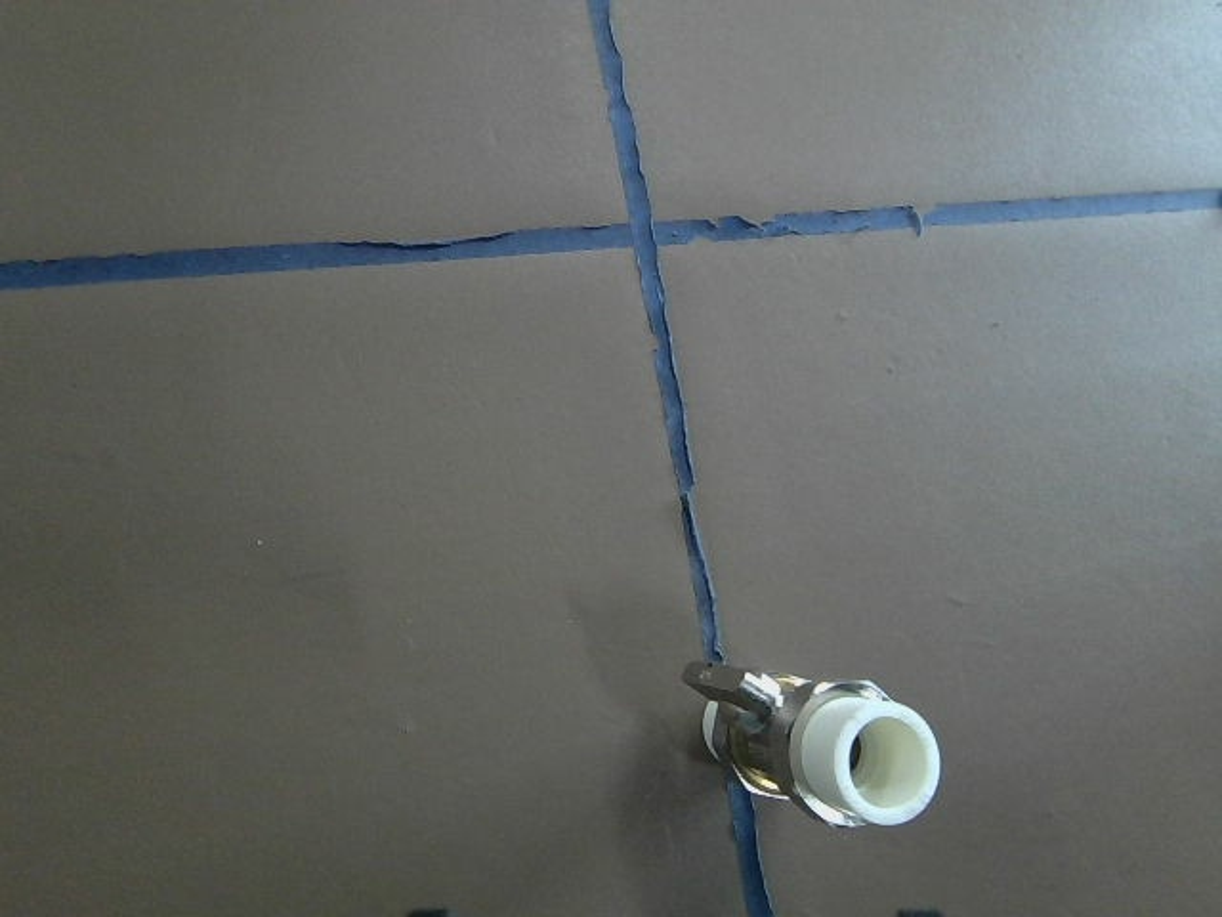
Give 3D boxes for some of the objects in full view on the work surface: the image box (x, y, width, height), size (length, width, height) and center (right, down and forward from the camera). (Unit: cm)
white metal pipe valve: [684, 663, 257, 164]; [5.7, 4.0, 9.7]; [5.3, 8.2, 28.7] cm

